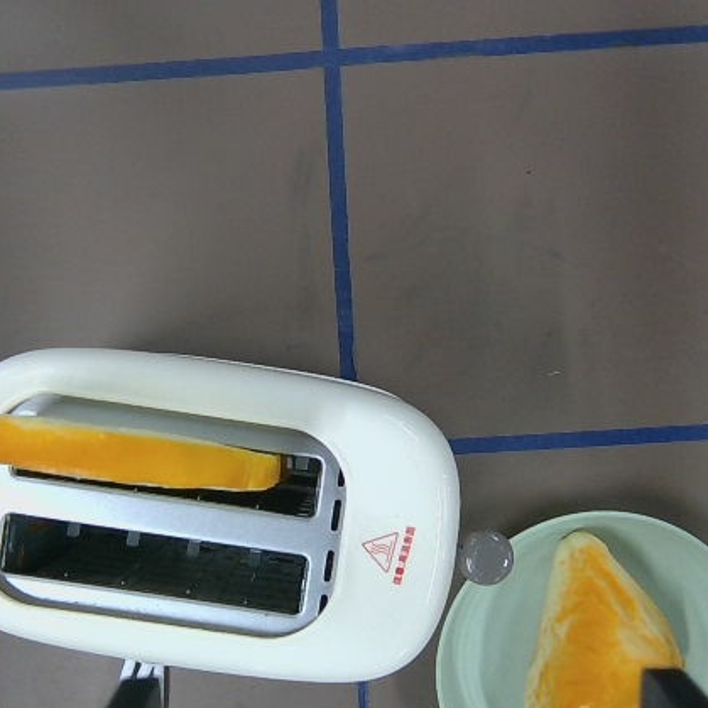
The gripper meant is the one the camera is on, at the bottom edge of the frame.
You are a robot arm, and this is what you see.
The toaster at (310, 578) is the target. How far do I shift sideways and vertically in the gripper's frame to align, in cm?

It's 2.4 cm to the left and 3.4 cm down in the gripper's frame.

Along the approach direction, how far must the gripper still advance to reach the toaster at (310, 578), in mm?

Around 170 mm forward.

